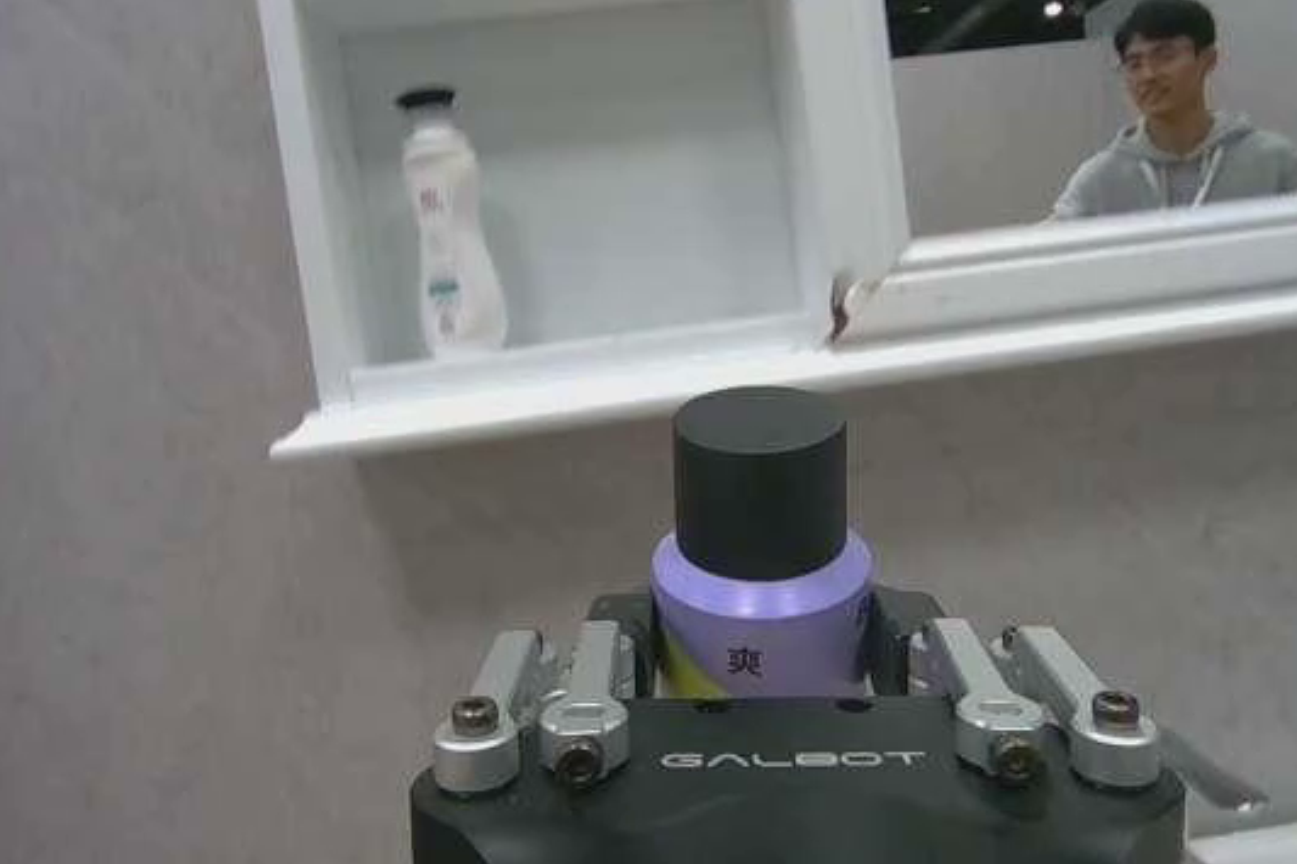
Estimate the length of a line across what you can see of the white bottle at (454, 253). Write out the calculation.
True span ≈ 12.9 cm
Opposite edges: (431, 89), (468, 351)
Apparent span = √((468 - 431)² + (351 - 89)²) = 265 px
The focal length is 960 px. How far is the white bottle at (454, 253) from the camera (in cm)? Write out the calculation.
Depth = focal length · true span / apparent span = 960 · 12.9 / 265 = 46.7 cm
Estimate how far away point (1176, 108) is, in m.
0.518
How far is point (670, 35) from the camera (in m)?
0.528
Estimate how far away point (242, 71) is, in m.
0.510
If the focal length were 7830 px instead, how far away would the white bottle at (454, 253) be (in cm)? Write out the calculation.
Depth = focal length · true span / apparent span = 7830 · 12.9 / 265 = 381.2 cm
